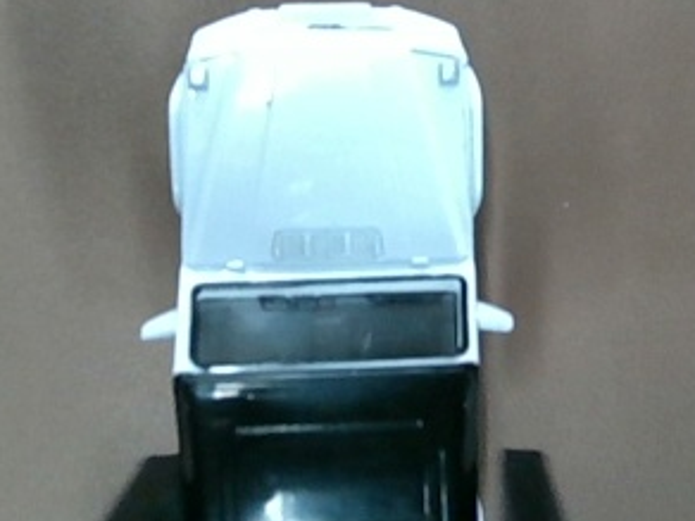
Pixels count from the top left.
<question>What's the front-to-back distance from the point at <367, 203> to the point at <529, 327>, relative to the camera? Answer in a sentence.</question>
<answer>The additional distance from the camera to the point at <529, 327>, beyond the point at <367, 203>, is 1.6 in.</answer>
<question>What's the front-to-back distance from the toy at <329, 179> to the point at <565, 479>, relative to the camera? Answer in a sentence.</question>
<answer>The additional distance from the camera to the point at <565, 479>, beyond the toy at <329, 179>, is 2.0 in.</answer>
<question>what's the real distance the point at <681, 472> to the toy at <329, 179>
Answer in a sentence.</question>
<answer>The distance of the point at <681, 472> from the toy at <329, 179> is about 4.0 in.</answer>
<question>distance camera the point at <451, 15>
Answer in a sentence.</question>
<answer>Seen from the camera, the point at <451, 15> lies at a depth of 6.5 in.</answer>
<question>Please determine how far apart the point at <529, 327> and the point at <367, 203> are. Answer in a sentence.</question>
<answer>distance from the point at <529, 327> to the point at <367, 203> is roughly 2.2 in</answer>
<question>Find the distance between the point at <693, 488> and the point at <96, 377>. Answer in a sentence.</question>
<answer>The distance from the point at <693, 488> to the point at <96, 377> is 4.8 in.</answer>
